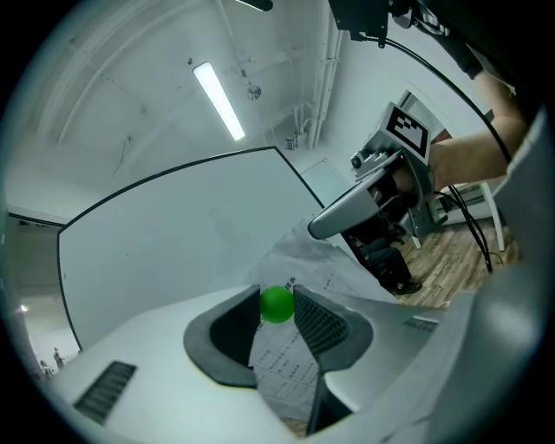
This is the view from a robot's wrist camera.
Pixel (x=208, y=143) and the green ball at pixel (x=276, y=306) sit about 300.2 cm from each other.
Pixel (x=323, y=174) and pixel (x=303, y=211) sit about 289.1 cm from each other.
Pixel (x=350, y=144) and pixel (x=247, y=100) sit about 232.7 cm from each other.
